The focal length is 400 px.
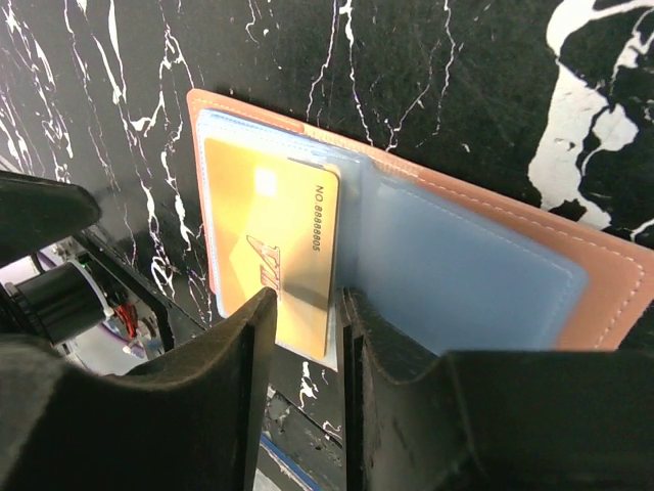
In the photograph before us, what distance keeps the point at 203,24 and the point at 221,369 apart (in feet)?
0.413

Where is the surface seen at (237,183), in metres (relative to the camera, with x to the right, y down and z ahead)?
(-0.032, -0.024, 0.145)

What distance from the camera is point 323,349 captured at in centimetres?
16.3

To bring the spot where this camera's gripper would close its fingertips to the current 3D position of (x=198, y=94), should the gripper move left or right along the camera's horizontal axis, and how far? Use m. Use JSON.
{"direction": "left", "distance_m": 0.044}

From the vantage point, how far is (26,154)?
0.370 meters

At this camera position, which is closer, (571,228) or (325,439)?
(571,228)

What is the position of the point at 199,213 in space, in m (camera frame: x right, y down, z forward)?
(-0.065, -0.018, 0.204)

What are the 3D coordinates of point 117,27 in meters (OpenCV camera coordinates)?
(-0.095, -0.100, 0.180)

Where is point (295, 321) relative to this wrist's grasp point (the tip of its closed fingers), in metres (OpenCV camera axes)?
(-0.005, 0.013, 0.014)

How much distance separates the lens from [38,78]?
0.266 metres

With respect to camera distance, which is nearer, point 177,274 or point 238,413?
point 238,413

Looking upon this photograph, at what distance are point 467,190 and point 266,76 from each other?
0.255 feet

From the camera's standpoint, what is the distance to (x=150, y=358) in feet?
1.263

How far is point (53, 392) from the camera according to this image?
3.2cm

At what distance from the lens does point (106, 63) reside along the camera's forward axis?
19.9 centimetres

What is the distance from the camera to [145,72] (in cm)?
18.0

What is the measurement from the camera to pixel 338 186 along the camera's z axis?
0.398ft

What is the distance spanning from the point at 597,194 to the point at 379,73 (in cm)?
6.1

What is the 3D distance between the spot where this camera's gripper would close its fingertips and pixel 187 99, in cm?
9.7

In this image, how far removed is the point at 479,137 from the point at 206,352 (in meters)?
0.080

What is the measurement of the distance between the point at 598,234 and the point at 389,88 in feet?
0.204

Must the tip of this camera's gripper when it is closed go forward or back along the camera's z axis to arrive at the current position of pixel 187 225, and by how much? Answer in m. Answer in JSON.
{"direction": "forward", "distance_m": 0.068}

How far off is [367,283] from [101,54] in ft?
0.590

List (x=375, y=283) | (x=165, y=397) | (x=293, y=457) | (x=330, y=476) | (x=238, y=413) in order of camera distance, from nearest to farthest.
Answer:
(x=165, y=397), (x=238, y=413), (x=375, y=283), (x=330, y=476), (x=293, y=457)

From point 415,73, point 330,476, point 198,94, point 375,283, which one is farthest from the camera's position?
point 330,476

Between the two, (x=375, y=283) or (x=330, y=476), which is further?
(x=330, y=476)

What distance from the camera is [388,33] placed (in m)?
0.101
